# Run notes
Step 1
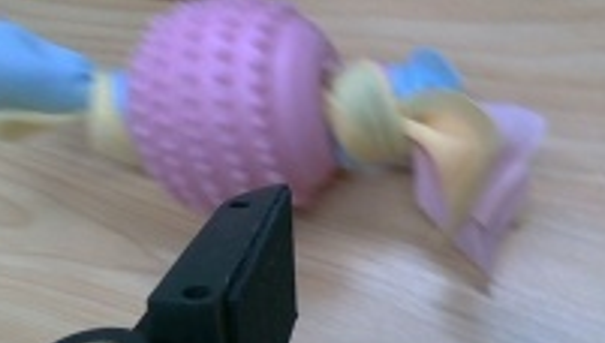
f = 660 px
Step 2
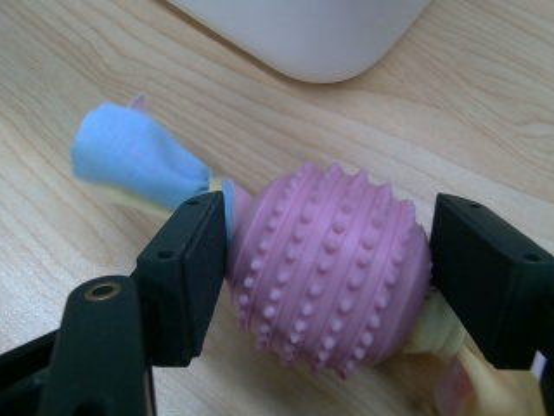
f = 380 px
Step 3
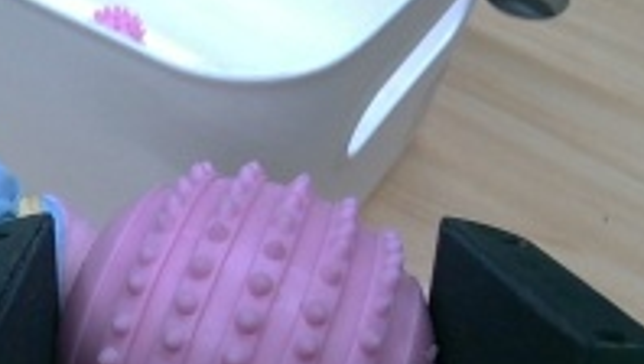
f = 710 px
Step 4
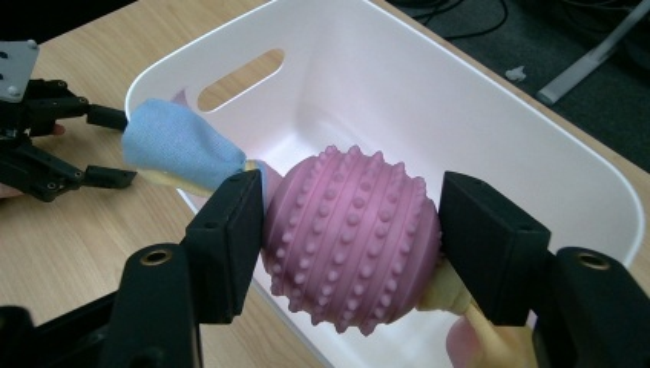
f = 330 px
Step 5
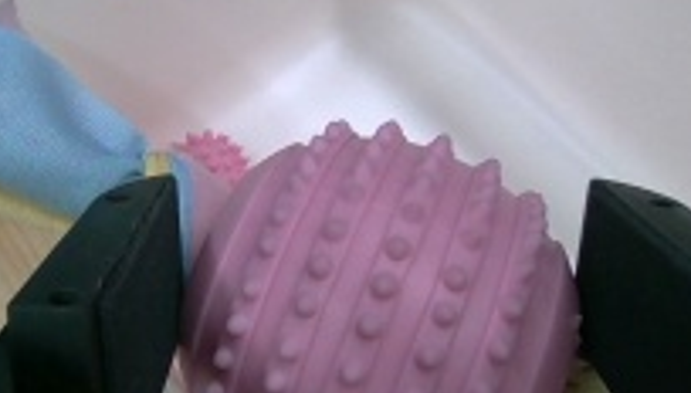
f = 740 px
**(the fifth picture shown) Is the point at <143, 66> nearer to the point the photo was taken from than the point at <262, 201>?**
no

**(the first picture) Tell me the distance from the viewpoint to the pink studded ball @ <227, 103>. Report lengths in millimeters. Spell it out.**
one hundred fifty-five millimetres

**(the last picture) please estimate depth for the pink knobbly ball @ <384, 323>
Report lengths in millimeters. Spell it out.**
eighty-nine millimetres

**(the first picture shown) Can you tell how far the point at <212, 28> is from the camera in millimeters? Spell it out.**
one hundred sixty-two millimetres

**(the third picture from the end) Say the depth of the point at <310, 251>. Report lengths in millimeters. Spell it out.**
ninety-five millimetres

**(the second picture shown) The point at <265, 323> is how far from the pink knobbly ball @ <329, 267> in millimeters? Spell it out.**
twenty millimetres

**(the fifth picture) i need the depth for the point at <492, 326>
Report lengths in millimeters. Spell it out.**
ninety millimetres

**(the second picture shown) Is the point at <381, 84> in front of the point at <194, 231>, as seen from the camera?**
no

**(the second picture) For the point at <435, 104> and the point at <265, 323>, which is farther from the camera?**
the point at <435, 104>

